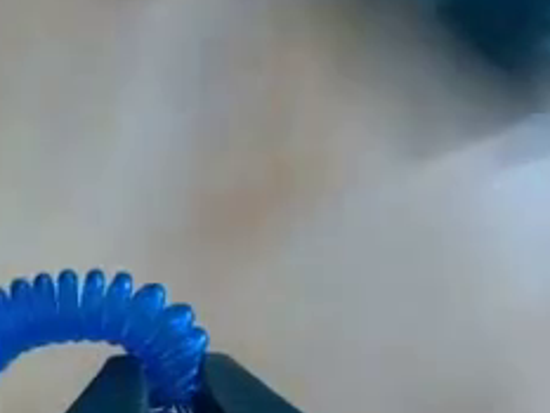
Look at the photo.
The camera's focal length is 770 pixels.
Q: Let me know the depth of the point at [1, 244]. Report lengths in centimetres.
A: The point at [1, 244] sits about 30.1 cm away.
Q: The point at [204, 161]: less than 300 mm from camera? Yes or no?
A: No.
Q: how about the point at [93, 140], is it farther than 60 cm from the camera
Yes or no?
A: No.
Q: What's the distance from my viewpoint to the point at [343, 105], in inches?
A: Roughly 17.4 in from the viewpoint.
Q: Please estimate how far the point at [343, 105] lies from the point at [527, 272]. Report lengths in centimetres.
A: My estimate is 12.8 cm.
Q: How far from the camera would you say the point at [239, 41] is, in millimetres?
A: 449 mm from the camera.
